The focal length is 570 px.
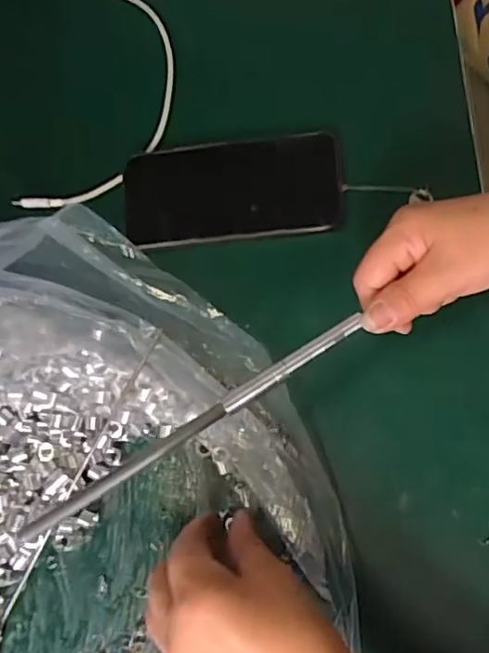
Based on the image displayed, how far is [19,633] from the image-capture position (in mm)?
393

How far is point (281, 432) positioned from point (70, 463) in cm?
14.4

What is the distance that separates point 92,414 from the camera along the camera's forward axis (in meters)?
0.405

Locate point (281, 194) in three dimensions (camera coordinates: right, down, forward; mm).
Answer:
(31, -95, 429)

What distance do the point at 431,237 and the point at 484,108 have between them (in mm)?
1025

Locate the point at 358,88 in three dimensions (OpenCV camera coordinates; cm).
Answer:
(9.6, -19.1, 46.8)

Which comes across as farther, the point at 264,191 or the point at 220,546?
the point at 264,191

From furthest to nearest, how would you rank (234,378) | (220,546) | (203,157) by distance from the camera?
1. (203,157)
2. (234,378)
3. (220,546)

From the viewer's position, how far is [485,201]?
1.021 ft

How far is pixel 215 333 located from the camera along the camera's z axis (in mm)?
397

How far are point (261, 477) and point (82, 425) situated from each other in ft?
0.431

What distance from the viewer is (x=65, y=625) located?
38.8 centimetres

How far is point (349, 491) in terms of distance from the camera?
0.363 meters

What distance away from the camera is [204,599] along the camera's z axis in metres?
0.281

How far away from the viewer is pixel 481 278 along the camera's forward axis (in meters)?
0.312

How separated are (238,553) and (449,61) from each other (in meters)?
0.391

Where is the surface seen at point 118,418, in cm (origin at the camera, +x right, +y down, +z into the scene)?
(-8.2, 6.4, 40.2)

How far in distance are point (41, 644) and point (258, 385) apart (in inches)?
9.49

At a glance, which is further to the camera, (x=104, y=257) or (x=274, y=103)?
(x=274, y=103)

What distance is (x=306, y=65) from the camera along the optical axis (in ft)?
1.520

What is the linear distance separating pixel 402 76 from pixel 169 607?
0.415 meters

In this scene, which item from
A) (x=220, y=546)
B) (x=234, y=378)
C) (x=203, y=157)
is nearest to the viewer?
(x=220, y=546)

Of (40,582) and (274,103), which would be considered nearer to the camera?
(40,582)
